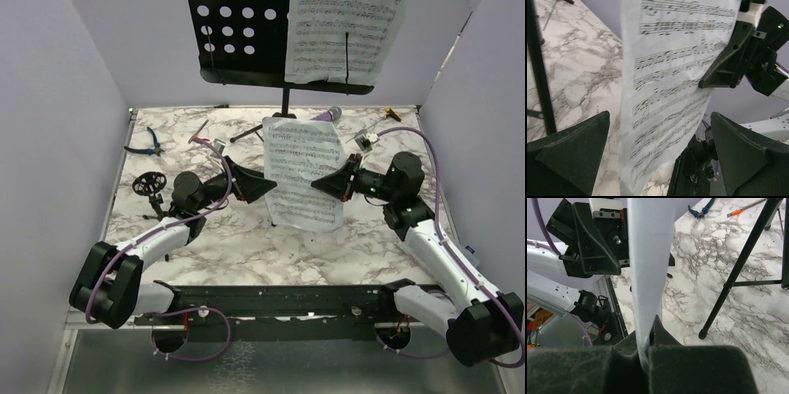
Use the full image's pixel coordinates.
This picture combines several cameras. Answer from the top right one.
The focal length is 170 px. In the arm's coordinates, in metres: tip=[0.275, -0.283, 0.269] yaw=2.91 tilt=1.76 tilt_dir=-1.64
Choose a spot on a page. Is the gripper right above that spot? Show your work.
Page: pixel (674, 66)
Going straight down, the gripper lands at: (638, 134)
Offset right in the image ≈ -0.007 m (measured in the arm's xy plane; from this camera angle, the point appears right of the landing spot)
Offset up in the image ≈ 0.040 m
Image right, in the arm's axes = (cos(yaw), sin(yaw)) = (cos(2.91), sin(2.91)) = (-0.973, 0.230)
Image up, in the arm's axes = (-sin(yaw), cos(yaw)) = (-0.230, -0.973)
Move = offset right · image right + offset up · image up = -0.007 · (-0.973, 0.230) + 0.040 · (-0.230, -0.973) = (-0.002, -0.041) m
Target = tip + move = (0.275, -0.283) + (-0.002, -0.041) = (0.273, -0.324) m
Length of the move = √((-0.002)² + (-0.041)²) = 0.041 m
Lined up (within 0.02 m)? 0.041 ≥ 0.02, so no
